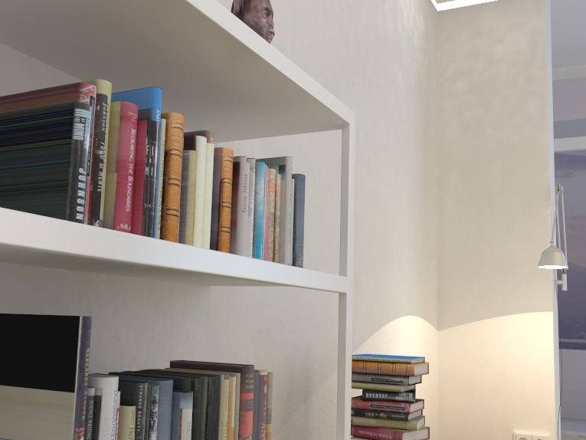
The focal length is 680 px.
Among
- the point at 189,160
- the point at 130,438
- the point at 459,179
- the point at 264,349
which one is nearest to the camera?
the point at 130,438

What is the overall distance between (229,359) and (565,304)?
10.6m

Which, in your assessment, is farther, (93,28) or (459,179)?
(459,179)

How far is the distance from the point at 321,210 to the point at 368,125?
77 cm

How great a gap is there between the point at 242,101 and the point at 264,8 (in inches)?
10.4

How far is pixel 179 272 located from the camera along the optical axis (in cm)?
149

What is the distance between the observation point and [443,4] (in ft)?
15.9

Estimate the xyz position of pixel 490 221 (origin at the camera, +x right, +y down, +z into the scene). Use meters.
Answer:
(1.29, 0.01, 4.49)

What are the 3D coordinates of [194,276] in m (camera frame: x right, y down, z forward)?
(-0.24, 0.13, 1.61)

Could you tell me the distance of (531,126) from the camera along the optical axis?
4.47m

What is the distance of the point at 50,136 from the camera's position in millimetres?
994

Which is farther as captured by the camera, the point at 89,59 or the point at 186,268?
the point at 89,59

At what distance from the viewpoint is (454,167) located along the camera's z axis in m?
4.65

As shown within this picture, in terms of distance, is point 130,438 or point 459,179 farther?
point 459,179

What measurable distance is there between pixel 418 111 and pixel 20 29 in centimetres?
329

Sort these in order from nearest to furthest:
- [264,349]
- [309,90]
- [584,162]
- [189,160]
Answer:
[189,160] → [309,90] → [264,349] → [584,162]

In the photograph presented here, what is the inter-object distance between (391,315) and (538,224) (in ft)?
4.37

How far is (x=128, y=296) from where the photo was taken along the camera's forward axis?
1.70m

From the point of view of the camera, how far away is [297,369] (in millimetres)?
2573

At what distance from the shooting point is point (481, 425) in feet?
14.2

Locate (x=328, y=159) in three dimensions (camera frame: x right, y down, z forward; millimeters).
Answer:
(151, -258, 2930)

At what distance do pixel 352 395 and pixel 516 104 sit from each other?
7.99 ft

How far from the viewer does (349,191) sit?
1.86 meters
